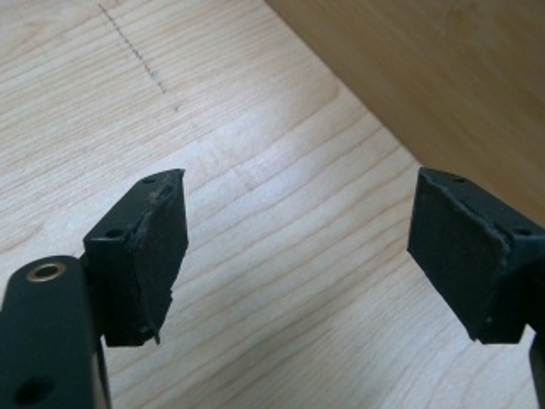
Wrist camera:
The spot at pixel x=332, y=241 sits 13.1 centimetres from the camera.
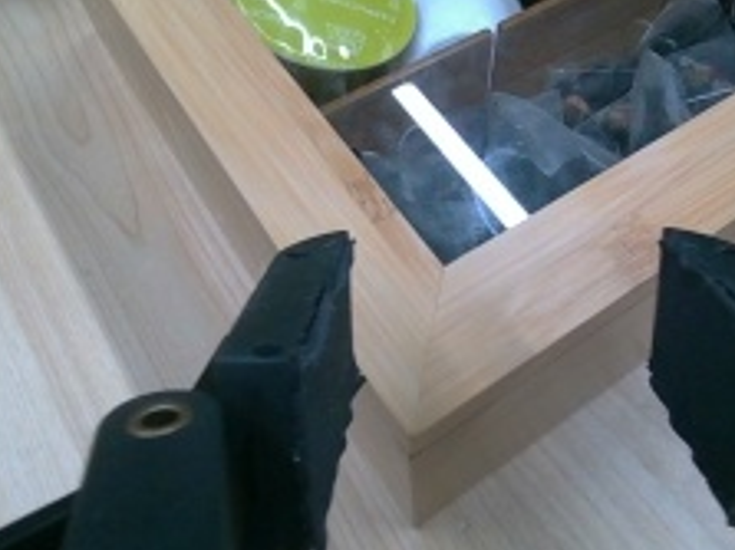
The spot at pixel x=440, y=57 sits 17.7 centimetres from the camera.
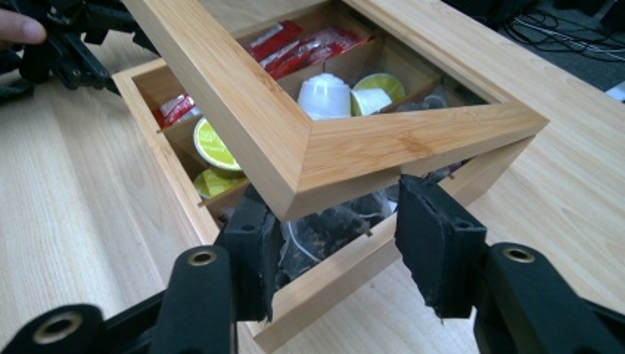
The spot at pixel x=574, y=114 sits 34.6 centimetres from the camera.
